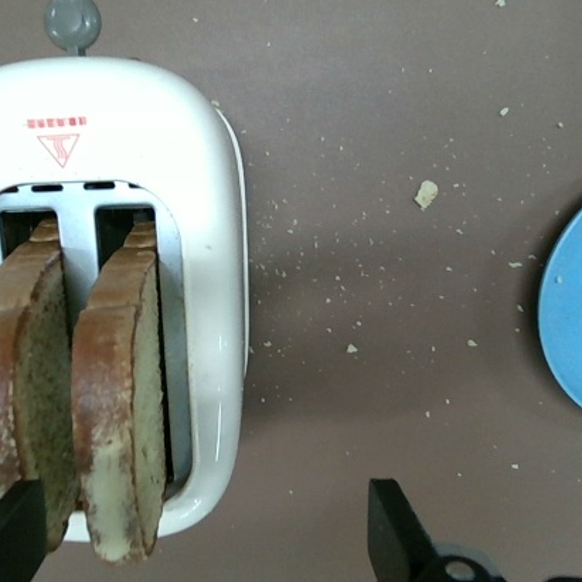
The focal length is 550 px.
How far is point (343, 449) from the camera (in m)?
0.42
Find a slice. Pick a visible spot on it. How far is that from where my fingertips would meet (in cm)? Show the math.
Where the fingertips would meet: pixel (208, 490), depth ≈ 16.4 cm
Slice: pixel (116, 375), depth ≈ 16.7 cm
Forward = object depth - fingertip depth = 16.7 - 16.4 = 0.3 cm
Right of the fingertips ≈ -2.8 cm
Down from the fingertips ≈ -3.4 cm
Distance = √(forward² + right² + down²) = √(0.3² + (-2.8)² + (-3.4)²) = 4.4 cm
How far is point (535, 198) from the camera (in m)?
0.38
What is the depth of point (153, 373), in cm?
20.6
